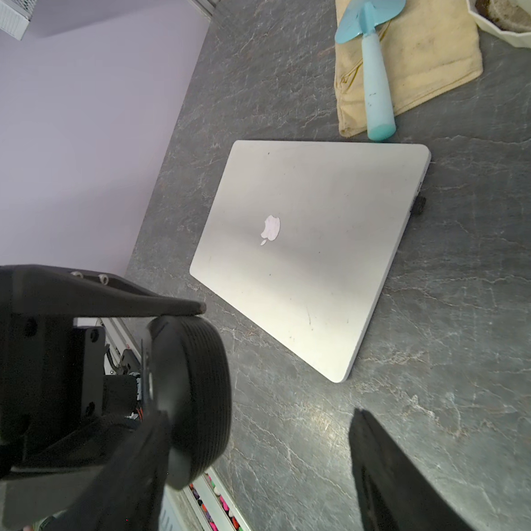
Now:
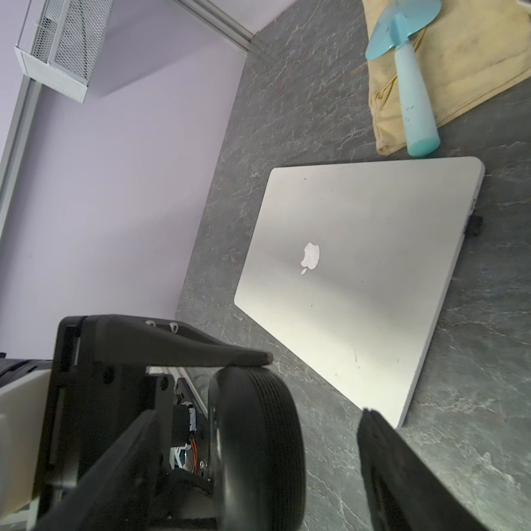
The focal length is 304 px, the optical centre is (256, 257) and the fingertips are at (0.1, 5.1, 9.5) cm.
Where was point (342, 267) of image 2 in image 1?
[300, 239]
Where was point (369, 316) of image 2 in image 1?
[323, 284]
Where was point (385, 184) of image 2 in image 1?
[345, 164]
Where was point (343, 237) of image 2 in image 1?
[303, 211]
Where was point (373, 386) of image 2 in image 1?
[324, 345]
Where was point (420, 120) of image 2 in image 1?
[380, 107]
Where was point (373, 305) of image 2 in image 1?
[327, 274]
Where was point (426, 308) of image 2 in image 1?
[373, 276]
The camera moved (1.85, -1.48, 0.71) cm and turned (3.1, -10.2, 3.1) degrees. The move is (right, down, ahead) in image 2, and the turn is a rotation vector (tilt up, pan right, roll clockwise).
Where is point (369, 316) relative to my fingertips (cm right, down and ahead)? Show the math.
Match in image 1: (323, 284)
Lens distortion: small, but non-square pixels can throw off triangulation
Depth ≈ 27.8 cm
Right of the camera ≈ 10.3 cm
Down from the camera ≈ 5.0 cm
Offset = (right, down, depth) - fingertips = (10.3, 5.0, 27.8) - (0.1, 5.1, 9.5) = (10.2, -0.1, 18.3) cm
Between the fingers? no
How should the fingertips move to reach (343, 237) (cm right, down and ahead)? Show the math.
Match in image 1: (303, 211)
Lens distortion: small
Without the rotation = (303, 211) rotated by (-3.1, 10.2, -3.1) degrees = (358, 222)
Disparity in x = 358 - 343 = 15 px
Pixels from centre = 358 - 256 = 102 px
Depth = (focal length * move right - pixels from centre * move ahead) / disparity = (304 * 1.85 - 102 * 0.71) / 15 = (562.4 - 72.42) / 15 = 489.98 / 15 = 32.7 cm
Right of the camera = (x - centre x) * depth / focal length = (343 - 256) * 32.7 / 304 = 9.4 cm
Down from the camera = (y - centre y) * depth / focal length = (237 - 257) * 32.7 / 304 = -2.2 cm
Offset = (right, down, depth) - fingertips = (9.4, -2.2, 32.7) - (0.1, 5.1, 9.5) = (9.3, -7.3, 23.2) cm
Between the fingers? no
